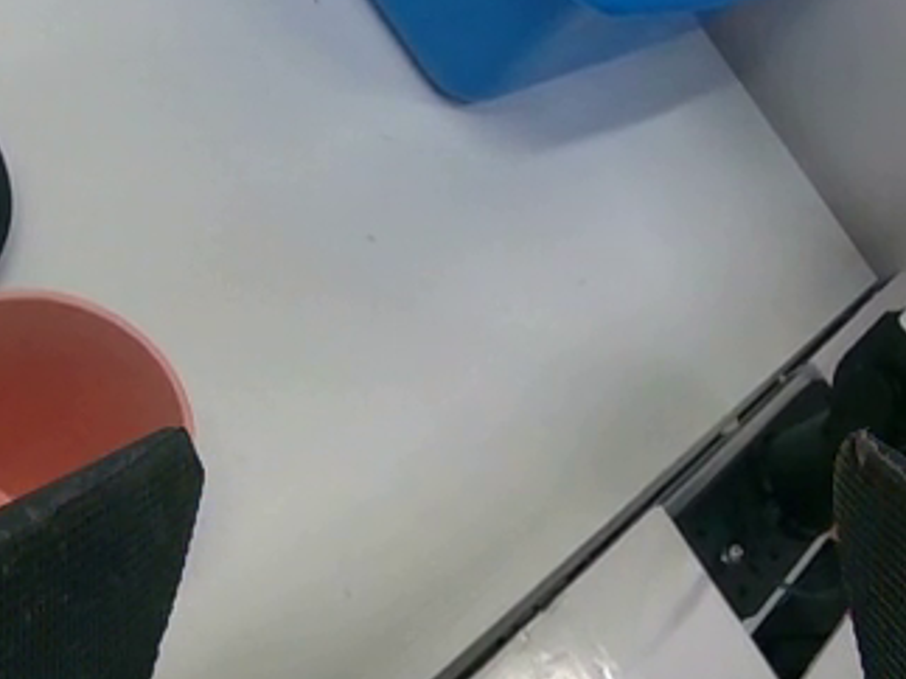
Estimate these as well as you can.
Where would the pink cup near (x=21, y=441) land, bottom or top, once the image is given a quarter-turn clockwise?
Top.
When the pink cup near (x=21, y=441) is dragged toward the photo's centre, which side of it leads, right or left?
Right.
